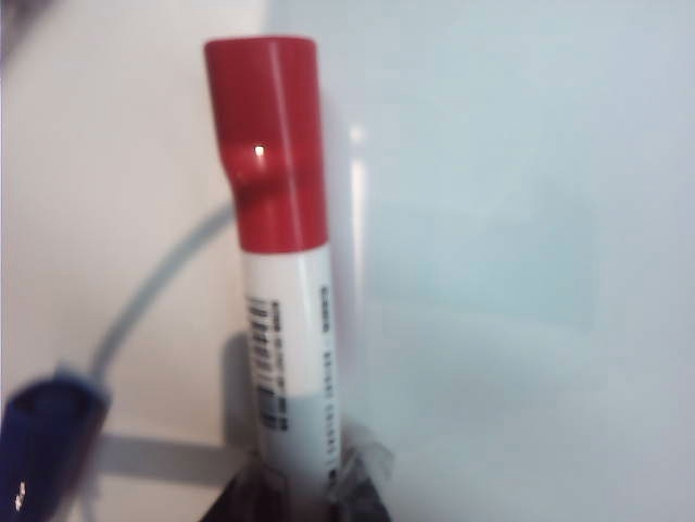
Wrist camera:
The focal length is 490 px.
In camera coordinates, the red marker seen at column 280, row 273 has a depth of 0.075 m.
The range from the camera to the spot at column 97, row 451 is 0.117 m.
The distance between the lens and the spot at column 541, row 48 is 0.083 m.
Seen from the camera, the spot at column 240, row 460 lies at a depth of 0.112 m.
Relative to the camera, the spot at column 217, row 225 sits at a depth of 0.099 m.
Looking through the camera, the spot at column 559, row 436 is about 0.100 m away.
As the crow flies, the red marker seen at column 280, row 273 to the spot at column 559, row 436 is 0.067 m.
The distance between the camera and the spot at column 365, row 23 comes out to 0.086 m.
